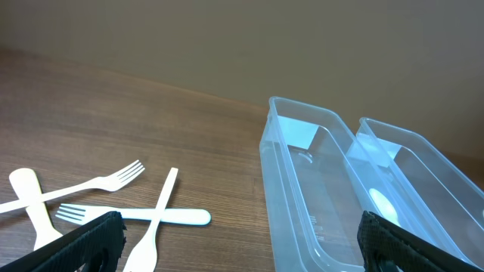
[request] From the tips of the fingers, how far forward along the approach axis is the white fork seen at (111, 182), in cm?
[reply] Approx. 17.5 cm.
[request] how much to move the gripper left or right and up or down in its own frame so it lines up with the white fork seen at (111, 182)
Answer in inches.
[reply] 6.4 in left, 4.4 in down.
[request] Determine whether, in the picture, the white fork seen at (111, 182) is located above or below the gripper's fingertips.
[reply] Above.
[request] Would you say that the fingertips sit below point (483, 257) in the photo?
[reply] No.
